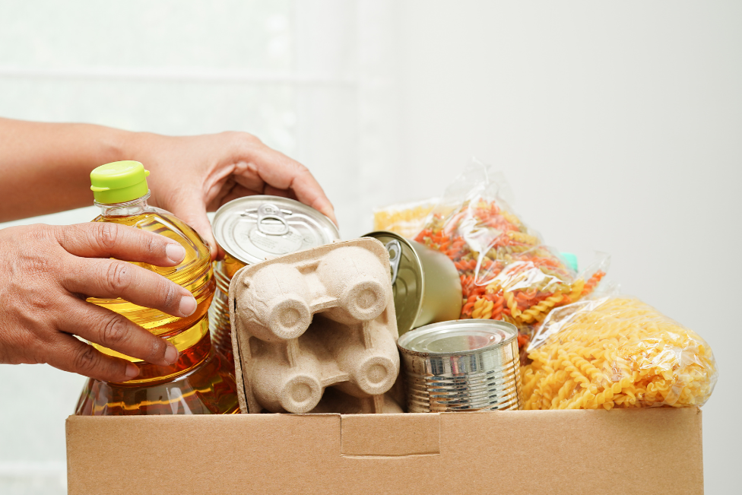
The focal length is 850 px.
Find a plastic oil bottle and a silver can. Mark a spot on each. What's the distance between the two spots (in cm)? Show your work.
Plastic oil bottle: pixel (180, 332), depth ≈ 53.9 cm
Silver can: pixel (258, 245), depth ≈ 56.8 cm
Gap across the image ≈ 7.5 cm
Depth gap = 56.8 - 53.9 = 2.9 cm
Straight-line distance = sqrt(gap across the image^2 + depth gap^2) = sqrt(7.5^2 + 2.9^2) = 8.0 cm
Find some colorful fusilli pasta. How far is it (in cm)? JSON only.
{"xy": [503, 264], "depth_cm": 62.4}
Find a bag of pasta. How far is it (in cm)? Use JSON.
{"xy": [614, 359], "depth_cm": 49.9}
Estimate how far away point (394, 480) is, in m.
0.489
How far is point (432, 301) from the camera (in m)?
0.598
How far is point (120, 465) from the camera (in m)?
0.487
